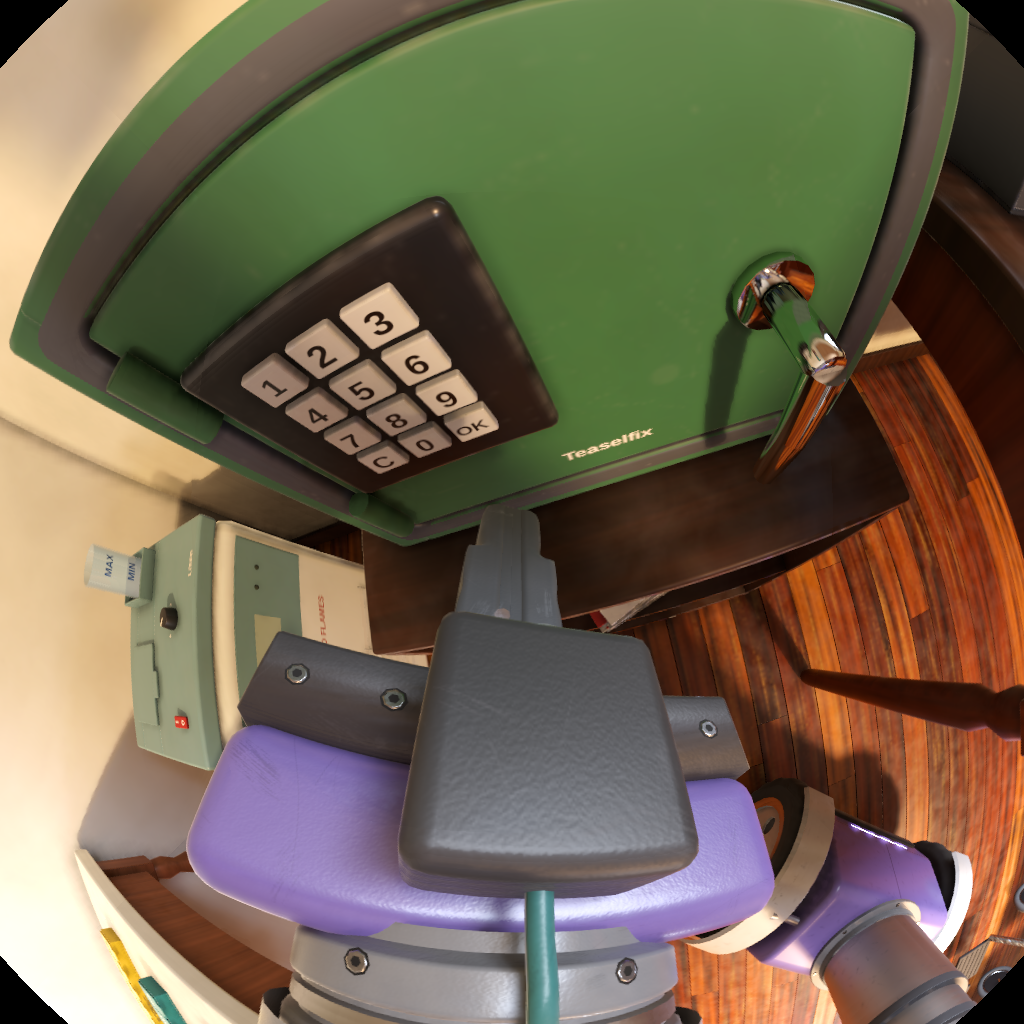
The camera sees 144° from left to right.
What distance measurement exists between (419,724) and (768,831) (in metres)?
0.850

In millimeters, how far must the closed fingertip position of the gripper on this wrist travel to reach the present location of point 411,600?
176

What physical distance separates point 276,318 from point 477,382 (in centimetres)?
7.4

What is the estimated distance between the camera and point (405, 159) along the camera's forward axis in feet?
0.231

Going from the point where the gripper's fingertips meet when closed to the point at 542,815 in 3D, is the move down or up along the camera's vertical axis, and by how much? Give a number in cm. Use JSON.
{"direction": "down", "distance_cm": 1.9}

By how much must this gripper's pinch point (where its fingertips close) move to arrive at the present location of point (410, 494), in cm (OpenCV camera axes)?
(-5.8, -2.0, 8.1)

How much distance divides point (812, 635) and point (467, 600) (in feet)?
2.936

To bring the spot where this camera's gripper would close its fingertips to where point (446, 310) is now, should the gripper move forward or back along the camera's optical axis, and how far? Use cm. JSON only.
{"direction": "back", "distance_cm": 4.8}

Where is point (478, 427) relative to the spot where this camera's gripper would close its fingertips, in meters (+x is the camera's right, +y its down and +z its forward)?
(-0.011, -0.045, 0.006)

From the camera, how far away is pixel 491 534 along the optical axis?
0.432 feet

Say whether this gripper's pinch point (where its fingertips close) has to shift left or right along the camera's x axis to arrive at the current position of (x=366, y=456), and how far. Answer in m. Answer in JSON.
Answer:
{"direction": "left", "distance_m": 0.060}

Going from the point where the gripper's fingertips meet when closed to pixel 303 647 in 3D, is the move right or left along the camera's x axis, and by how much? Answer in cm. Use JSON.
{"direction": "left", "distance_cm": 3.6}

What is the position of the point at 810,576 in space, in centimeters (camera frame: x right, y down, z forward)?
(64.3, 13.9, 70.9)

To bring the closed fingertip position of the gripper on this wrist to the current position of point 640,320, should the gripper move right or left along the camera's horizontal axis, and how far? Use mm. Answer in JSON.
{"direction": "right", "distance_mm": 52}

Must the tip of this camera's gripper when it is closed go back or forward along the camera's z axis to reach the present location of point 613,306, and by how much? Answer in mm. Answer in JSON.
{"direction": "back", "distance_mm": 27}

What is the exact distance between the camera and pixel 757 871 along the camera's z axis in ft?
0.130

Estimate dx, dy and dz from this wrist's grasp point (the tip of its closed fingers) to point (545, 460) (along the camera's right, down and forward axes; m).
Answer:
(0.022, -0.039, 0.074)

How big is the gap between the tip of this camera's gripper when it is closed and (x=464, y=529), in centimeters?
15.4

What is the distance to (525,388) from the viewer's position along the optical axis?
152 millimetres

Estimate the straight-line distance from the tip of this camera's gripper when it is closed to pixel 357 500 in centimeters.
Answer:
10.9
